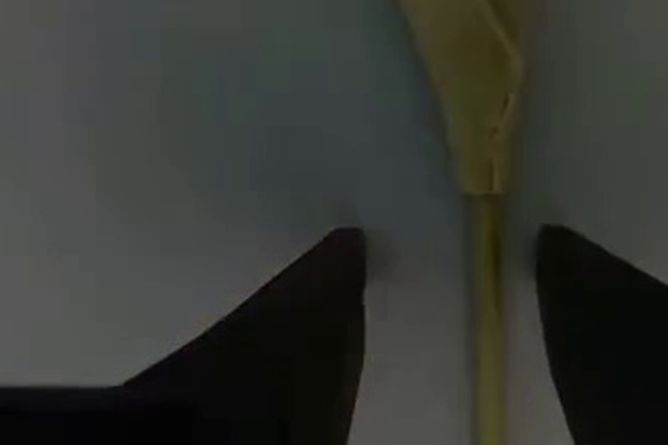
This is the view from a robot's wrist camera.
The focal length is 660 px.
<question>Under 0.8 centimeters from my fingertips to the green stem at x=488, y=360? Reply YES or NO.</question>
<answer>NO</answer>
